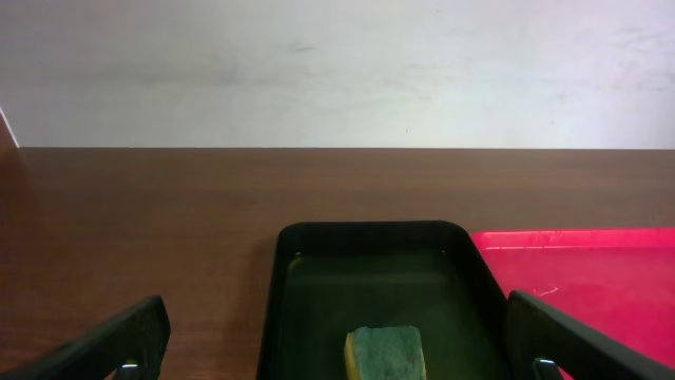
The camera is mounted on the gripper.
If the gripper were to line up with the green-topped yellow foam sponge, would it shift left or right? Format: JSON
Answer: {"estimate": "right"}
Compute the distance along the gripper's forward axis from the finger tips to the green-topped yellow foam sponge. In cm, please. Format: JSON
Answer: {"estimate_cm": 9.3}
